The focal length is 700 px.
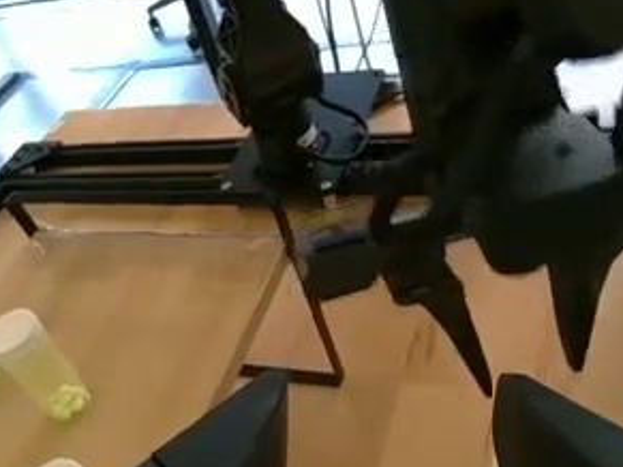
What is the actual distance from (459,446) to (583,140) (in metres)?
0.270

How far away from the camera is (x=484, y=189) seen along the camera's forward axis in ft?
0.810

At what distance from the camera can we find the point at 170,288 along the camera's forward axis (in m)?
0.411

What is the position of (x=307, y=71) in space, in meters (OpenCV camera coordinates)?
(-0.003, -0.140, 0.621)

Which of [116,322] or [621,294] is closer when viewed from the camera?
[116,322]

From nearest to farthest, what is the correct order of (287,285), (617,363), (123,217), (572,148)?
(572,148) → (617,363) → (287,285) → (123,217)

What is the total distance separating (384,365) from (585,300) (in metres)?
0.228

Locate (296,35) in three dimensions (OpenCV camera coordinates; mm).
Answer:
(-12, -165, 600)

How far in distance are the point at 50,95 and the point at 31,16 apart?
1085mm

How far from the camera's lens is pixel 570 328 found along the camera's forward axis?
31.4 cm

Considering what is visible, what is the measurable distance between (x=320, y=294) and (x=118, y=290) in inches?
7.15

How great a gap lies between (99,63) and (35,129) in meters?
0.527

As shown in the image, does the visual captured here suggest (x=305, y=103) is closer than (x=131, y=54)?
Yes

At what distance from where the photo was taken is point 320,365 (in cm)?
52.3

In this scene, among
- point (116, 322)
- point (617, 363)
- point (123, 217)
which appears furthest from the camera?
point (123, 217)

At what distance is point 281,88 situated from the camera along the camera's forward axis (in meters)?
0.618

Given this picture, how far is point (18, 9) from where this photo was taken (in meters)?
4.167

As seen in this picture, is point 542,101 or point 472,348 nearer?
point 542,101

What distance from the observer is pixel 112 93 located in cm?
304.4

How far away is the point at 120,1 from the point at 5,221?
339.1 centimetres

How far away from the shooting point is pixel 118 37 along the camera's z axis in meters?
3.505

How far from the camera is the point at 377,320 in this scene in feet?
1.789

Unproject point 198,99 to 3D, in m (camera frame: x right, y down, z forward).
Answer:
(-0.448, -0.524, 2.819)
